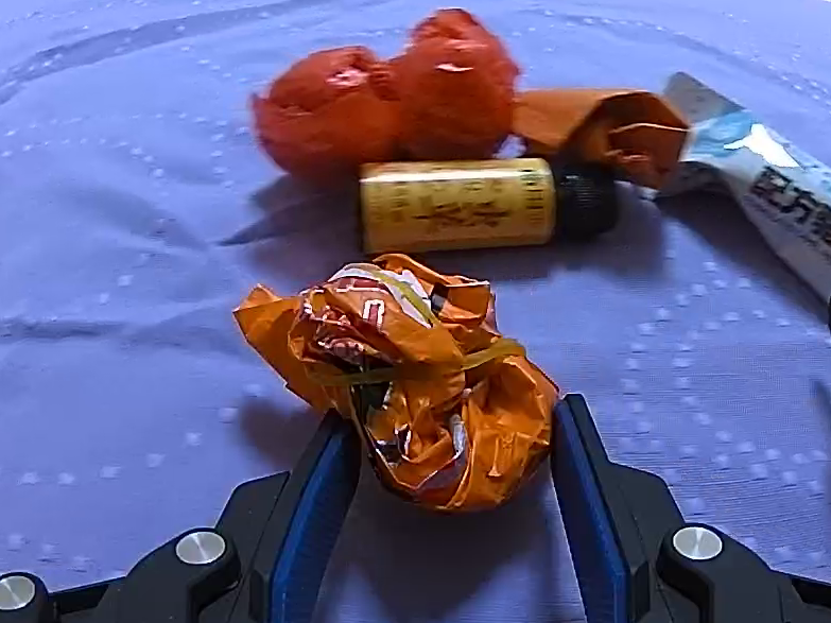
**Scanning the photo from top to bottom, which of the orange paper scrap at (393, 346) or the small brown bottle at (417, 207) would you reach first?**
the small brown bottle

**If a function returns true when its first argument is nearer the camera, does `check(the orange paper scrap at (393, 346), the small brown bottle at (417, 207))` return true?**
yes

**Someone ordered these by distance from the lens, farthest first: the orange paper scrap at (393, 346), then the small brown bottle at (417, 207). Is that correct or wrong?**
wrong

